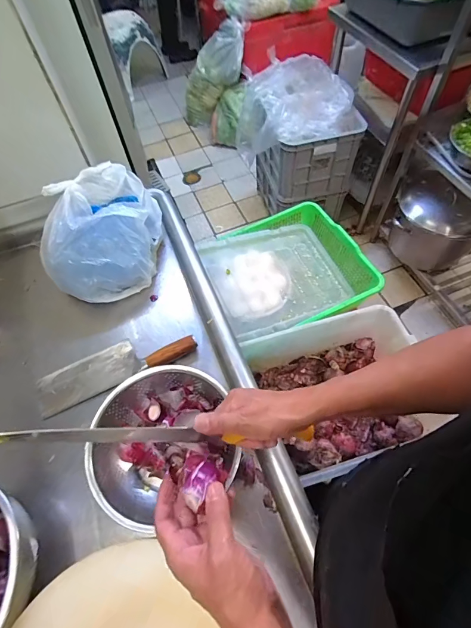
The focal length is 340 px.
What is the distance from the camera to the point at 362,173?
190.8 cm

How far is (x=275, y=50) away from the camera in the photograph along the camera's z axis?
2.272m

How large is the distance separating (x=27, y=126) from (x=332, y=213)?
4.988 feet

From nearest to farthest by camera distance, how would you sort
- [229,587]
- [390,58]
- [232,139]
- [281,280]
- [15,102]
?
[229,587] → [15,102] → [281,280] → [390,58] → [232,139]

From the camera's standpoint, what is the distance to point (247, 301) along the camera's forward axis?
2.945 ft

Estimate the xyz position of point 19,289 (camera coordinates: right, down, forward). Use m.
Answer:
(-0.495, -0.055, 0.771)

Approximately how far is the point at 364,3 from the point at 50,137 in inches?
52.77

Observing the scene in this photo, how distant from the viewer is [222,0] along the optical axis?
209.5 cm

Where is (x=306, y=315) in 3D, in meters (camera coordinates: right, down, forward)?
(0.191, 0.004, 0.908)

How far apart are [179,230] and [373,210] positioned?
4.661 feet

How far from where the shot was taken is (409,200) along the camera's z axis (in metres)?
1.493

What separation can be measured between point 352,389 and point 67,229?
0.569 meters

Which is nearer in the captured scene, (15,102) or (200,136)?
(15,102)

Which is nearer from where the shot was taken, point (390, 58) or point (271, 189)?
point (390, 58)

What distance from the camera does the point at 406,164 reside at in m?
1.440

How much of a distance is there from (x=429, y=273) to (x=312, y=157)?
762 mm

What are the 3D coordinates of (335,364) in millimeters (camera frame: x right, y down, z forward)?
(251, 127, 845)

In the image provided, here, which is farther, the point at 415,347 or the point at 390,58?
the point at 390,58

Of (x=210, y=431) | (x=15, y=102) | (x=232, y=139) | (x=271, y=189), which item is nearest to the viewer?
(x=210, y=431)

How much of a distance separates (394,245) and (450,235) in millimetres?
227

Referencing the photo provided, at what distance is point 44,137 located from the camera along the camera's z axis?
0.725 m

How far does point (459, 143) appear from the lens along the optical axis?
1.177 meters

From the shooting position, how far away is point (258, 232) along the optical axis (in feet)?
3.342
